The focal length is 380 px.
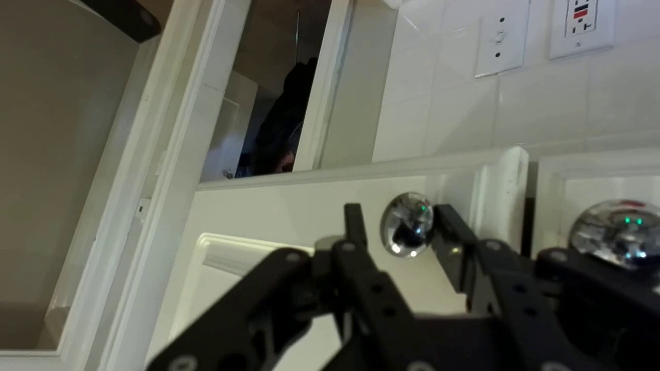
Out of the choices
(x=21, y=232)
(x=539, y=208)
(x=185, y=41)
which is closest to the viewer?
(x=539, y=208)

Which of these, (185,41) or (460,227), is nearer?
(460,227)

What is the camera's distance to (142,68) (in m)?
2.88

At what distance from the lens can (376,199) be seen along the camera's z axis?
220 mm

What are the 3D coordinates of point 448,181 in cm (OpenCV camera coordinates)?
(5.7, -0.2, 18.6)

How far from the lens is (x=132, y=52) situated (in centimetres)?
290.4

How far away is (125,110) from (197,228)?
283.3cm

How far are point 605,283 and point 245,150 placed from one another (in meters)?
3.40

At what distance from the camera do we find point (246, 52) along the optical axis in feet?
9.42

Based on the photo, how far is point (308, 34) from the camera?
8.258ft

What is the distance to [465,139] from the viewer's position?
22.58 inches

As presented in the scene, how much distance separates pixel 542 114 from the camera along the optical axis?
1.640 ft

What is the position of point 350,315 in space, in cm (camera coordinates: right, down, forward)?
(0.5, 3.4, 9.8)

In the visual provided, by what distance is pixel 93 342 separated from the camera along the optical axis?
159.2cm

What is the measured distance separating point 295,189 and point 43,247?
286.0cm

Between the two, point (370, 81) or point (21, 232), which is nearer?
point (370, 81)

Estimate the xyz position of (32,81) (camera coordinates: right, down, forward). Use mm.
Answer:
(-1916, -672, 2426)

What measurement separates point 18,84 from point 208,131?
1.64m

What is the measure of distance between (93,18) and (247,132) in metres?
1.38

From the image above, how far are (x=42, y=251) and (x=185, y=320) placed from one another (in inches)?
106.50

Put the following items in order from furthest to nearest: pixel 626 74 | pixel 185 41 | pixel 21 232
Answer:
pixel 21 232 → pixel 185 41 → pixel 626 74

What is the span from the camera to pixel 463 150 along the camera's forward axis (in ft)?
1.88

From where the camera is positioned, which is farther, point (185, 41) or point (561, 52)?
point (185, 41)
